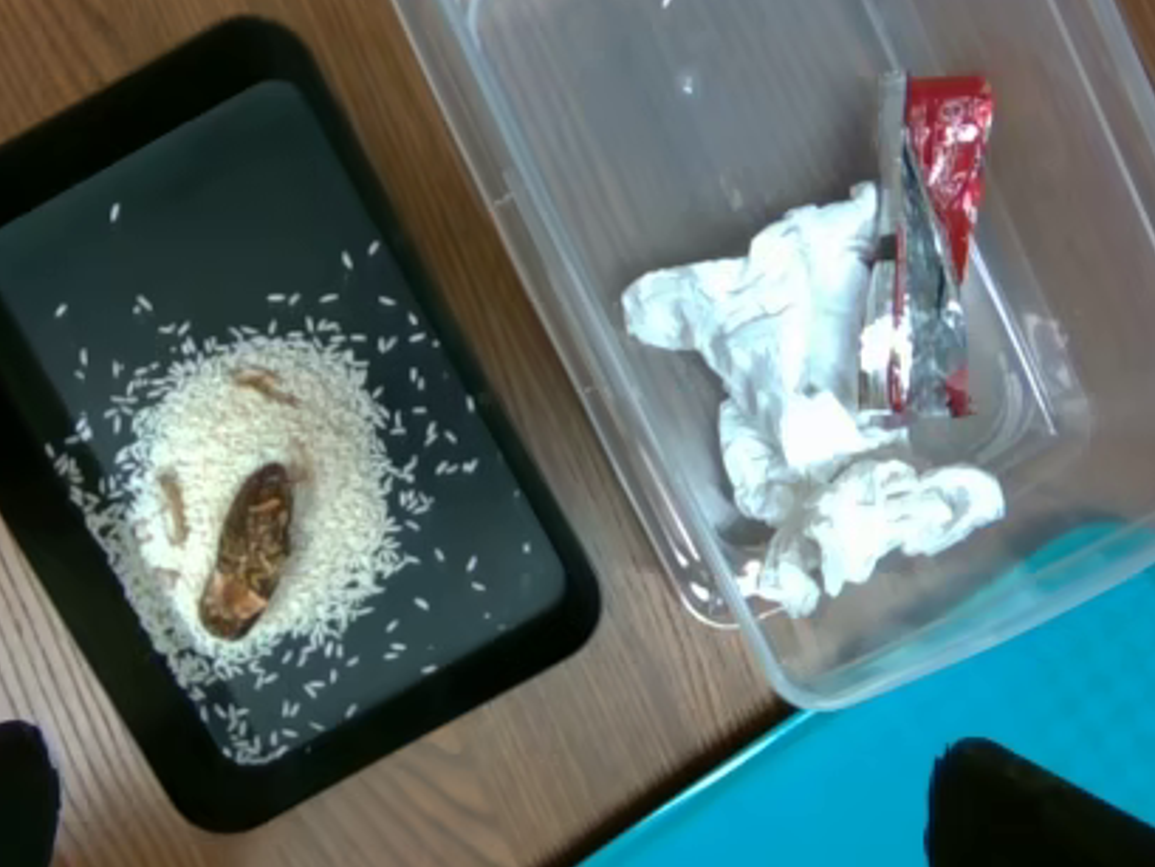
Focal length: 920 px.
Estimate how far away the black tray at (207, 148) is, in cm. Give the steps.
True size ≈ 28.1 cm
Opposite edges: (57, 116), (405, 743)
Size in the image = √((405 − 57)² + (743 − 116)²) = 717 px
Depth = focal length × true size ÷ size in the image = 920 × 28.1 ÷ 717 = 36.1 cm
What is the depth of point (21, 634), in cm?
38.2
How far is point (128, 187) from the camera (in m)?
0.368
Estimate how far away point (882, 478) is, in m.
0.331
